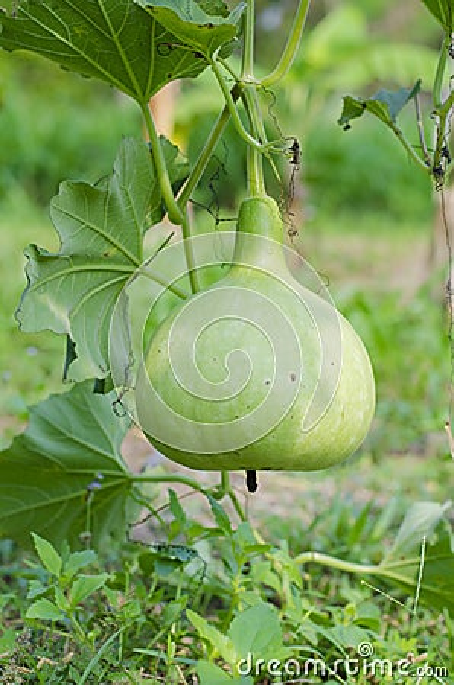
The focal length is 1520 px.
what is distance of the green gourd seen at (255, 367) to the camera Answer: About 1.22 m.
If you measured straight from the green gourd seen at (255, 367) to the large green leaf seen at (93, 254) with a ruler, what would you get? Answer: Somewhere around 0.23 m.
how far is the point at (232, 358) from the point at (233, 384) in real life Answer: I'd say 0.02 m.
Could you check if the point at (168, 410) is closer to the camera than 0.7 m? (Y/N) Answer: N
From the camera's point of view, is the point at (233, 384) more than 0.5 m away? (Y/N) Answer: Y
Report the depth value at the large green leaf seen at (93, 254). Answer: Roughly 1.36 m.
